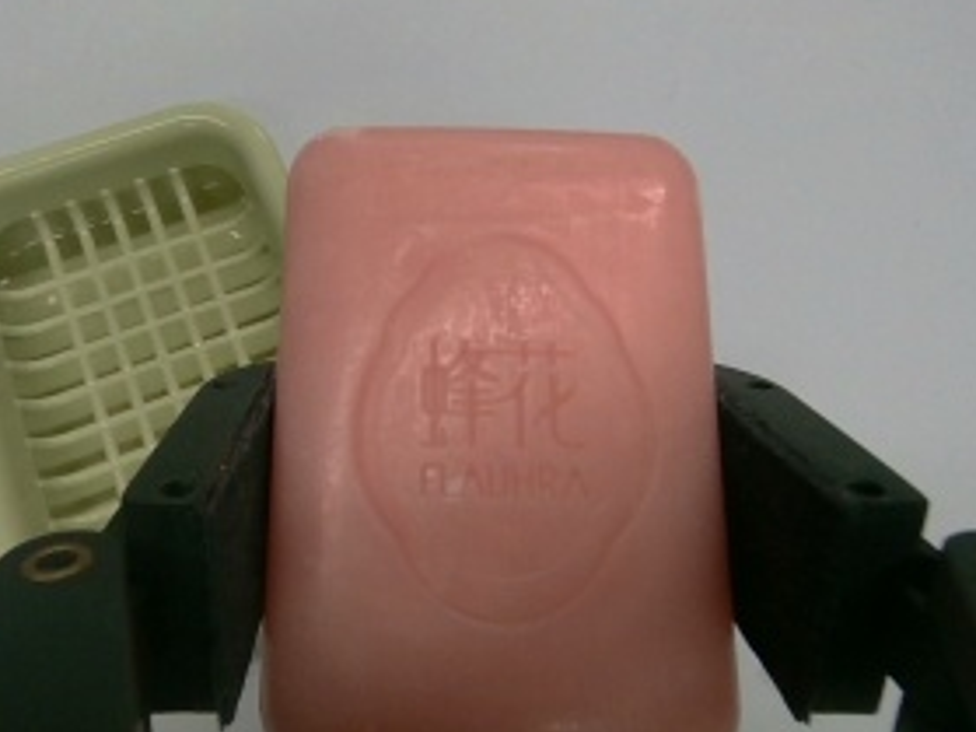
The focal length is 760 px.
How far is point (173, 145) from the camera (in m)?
0.185
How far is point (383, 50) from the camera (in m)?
0.231
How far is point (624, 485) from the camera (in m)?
0.081
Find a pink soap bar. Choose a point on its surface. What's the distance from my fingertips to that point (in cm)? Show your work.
Where the fingertips would meet: pixel (467, 425), depth ≈ 11.4 cm
Pink soap bar: pixel (498, 628), depth ≈ 7.9 cm
Forward = object depth - fingertip depth = 7.9 - 11.4 = -3.5 cm
Right of the fingertips ≈ 0.0 cm
Down from the fingertips ≈ 1.9 cm
Total distance = √(forward² + right² + down²) = √((-3.5)² + 0.0² + 1.9²) = 4.0 cm
